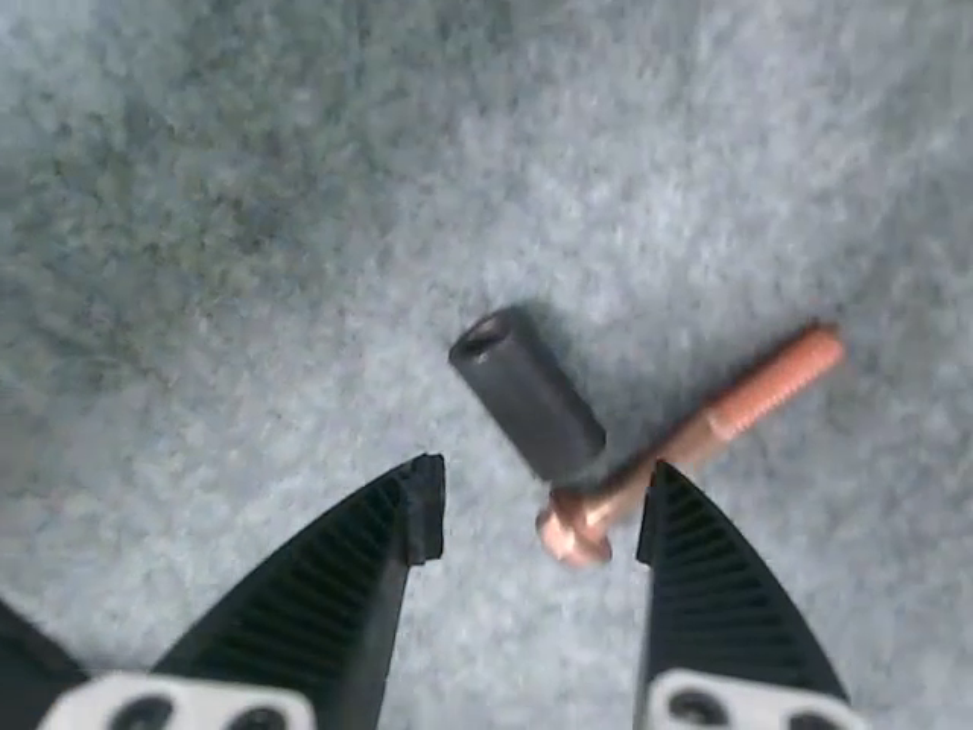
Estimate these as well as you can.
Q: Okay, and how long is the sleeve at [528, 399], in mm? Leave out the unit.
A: 38
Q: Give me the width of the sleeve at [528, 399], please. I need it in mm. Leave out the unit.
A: 18
